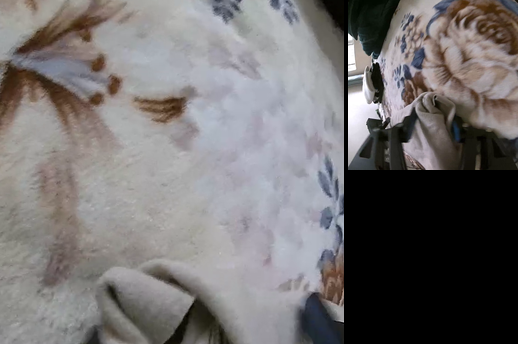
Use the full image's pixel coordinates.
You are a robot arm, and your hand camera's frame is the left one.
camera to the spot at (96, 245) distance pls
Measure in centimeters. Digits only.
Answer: 9
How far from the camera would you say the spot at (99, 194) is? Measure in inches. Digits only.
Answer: 4
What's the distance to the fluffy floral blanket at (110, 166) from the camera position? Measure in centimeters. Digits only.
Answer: 10
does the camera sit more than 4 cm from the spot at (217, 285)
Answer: yes
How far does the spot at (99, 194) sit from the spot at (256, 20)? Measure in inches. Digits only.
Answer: 7
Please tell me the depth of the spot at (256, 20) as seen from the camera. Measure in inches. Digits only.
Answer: 7
